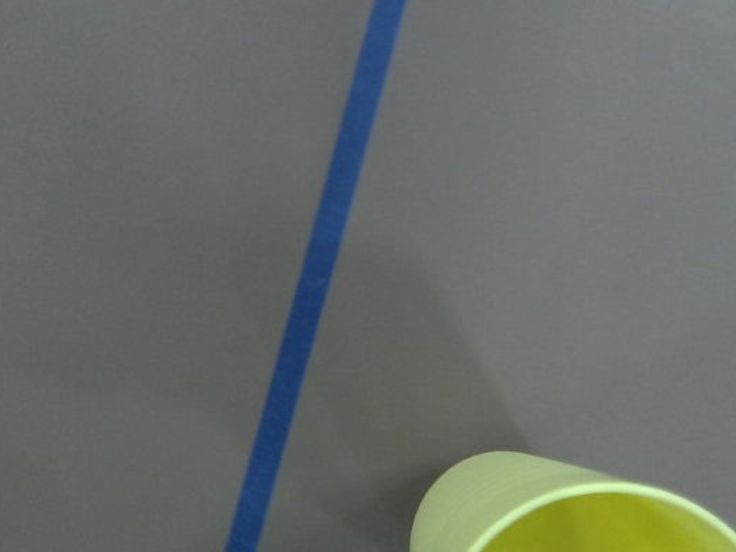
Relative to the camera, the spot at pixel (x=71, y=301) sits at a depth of twenty-two centimetres.
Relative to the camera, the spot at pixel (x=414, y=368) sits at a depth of twenty-three centimetres.
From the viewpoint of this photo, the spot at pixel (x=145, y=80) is twenty-two centimetres away.
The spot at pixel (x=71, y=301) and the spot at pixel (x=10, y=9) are ten centimetres apart.
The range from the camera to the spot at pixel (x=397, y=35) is twenty-three centimetres.
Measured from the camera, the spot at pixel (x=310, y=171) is twenty-three centimetres away.
